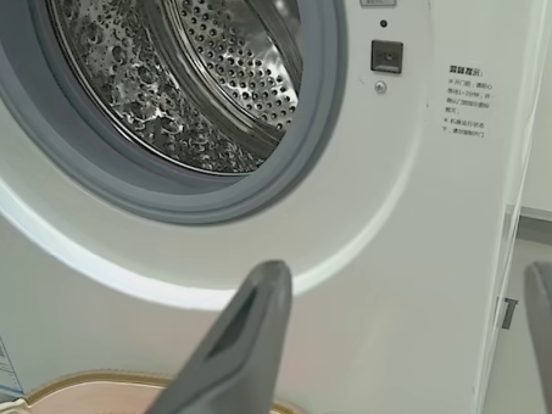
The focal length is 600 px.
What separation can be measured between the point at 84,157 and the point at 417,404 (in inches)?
12.74

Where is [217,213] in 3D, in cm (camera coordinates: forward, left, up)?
(46.2, 4.3, -0.5)

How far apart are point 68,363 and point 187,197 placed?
239 millimetres

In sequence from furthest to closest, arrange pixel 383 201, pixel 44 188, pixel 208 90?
pixel 208 90 > pixel 44 188 > pixel 383 201

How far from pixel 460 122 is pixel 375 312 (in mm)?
156

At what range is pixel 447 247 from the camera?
1.244ft

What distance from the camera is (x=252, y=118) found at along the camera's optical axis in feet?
2.552

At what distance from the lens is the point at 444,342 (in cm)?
41.4

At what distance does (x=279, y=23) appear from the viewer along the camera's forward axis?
2.334 feet

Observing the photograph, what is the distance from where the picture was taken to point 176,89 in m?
0.759

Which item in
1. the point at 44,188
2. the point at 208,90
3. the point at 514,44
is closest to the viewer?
the point at 514,44

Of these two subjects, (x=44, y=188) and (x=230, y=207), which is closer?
(x=230, y=207)

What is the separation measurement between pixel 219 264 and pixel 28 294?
196 millimetres

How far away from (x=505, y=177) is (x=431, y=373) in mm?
168

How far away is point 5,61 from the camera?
48.9 centimetres

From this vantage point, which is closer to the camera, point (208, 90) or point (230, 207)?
point (230, 207)

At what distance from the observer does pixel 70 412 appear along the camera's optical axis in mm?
543

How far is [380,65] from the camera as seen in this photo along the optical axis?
361 millimetres

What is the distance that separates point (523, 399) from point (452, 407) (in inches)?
10.38

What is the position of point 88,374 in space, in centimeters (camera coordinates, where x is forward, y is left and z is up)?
(53.9, 15.7, -14.2)

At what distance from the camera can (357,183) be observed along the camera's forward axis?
1.324 feet

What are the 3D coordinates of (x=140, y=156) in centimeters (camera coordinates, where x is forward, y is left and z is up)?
(54.2, 11.3, 4.3)
